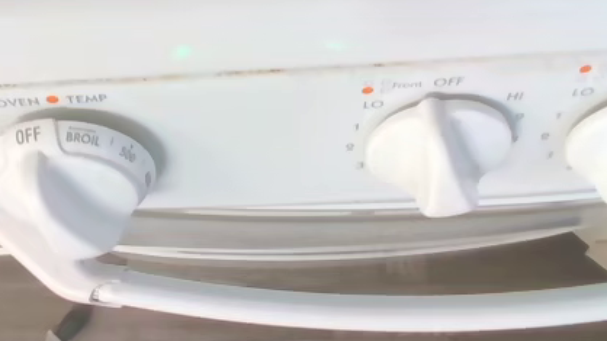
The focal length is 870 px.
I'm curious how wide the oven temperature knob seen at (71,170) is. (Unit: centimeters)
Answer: 5.4
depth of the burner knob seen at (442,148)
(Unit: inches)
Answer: 11.3
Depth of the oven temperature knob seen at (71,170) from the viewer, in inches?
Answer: 11.4
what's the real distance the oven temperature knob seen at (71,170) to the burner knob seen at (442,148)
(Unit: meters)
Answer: 0.123
